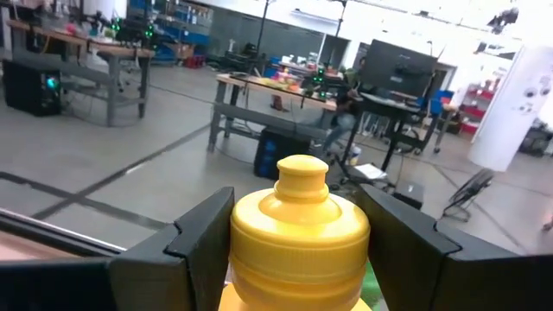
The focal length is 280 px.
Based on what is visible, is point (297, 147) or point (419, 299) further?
point (297, 147)

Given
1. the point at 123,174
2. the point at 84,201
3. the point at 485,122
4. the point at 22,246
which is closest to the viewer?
the point at 22,246

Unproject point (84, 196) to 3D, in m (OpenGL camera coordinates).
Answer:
(-1.281, -0.288, -1.875)

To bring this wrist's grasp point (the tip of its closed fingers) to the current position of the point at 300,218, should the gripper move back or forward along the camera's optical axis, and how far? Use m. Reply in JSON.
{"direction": "back", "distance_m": 0.025}

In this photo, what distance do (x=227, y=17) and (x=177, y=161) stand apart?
351.0cm

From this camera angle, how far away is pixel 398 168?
3892 millimetres

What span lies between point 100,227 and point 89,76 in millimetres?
2075

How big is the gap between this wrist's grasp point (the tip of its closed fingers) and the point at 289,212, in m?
0.024

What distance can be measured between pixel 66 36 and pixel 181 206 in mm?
2250

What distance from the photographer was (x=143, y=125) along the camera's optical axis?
129.45 inches

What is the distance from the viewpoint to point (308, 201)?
0.288 feet

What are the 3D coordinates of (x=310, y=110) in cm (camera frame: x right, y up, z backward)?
(37.5, 46.0, -298.2)

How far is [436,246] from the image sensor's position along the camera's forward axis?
6.2 cm

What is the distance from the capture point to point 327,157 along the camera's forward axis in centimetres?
335.4

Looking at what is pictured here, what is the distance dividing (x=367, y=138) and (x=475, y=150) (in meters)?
1.934

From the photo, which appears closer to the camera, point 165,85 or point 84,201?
point 84,201

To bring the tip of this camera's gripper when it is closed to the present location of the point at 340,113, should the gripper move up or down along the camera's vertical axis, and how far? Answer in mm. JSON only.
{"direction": "up", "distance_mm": 449}

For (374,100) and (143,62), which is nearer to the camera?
(374,100)

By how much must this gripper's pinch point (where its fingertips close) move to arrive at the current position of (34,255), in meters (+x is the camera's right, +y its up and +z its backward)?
(-0.364, -0.131, -0.301)

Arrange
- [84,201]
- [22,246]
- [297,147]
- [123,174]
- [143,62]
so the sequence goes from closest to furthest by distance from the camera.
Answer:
1. [22,246]
2. [84,201]
3. [123,174]
4. [297,147]
5. [143,62]

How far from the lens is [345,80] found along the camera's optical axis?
306.9cm

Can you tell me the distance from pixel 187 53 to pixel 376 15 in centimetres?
347.5

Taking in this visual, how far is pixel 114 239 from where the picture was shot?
1591 mm

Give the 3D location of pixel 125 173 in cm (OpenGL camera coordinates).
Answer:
(-120.9, -15.8, -227.0)

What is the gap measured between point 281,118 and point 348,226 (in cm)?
267.2

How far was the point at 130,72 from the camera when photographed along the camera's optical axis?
355.8 centimetres

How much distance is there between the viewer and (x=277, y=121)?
273.4 centimetres
